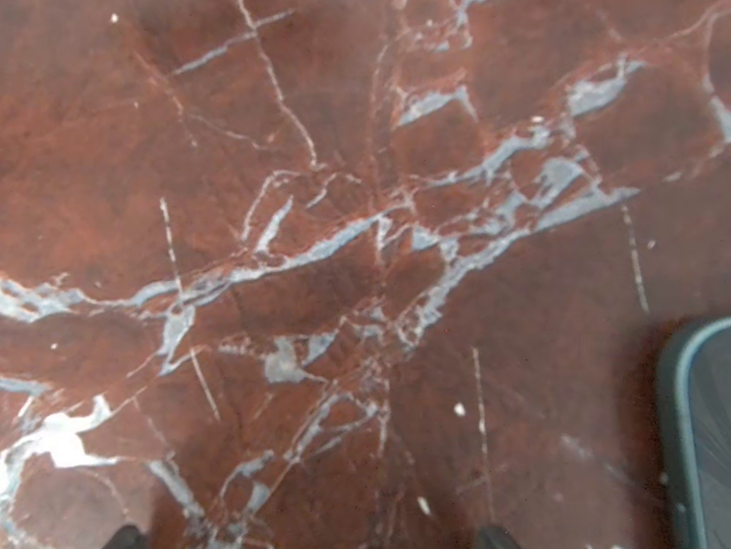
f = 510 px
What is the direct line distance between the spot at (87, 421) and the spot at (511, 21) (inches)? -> 4.7 inches.
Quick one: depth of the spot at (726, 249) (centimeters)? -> 11.3 centimeters.
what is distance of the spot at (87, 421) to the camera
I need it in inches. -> 3.9 inches.
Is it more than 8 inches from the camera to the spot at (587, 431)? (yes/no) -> No.
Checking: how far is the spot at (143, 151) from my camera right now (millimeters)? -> 105 millimeters.
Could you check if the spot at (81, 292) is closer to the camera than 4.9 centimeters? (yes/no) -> No.
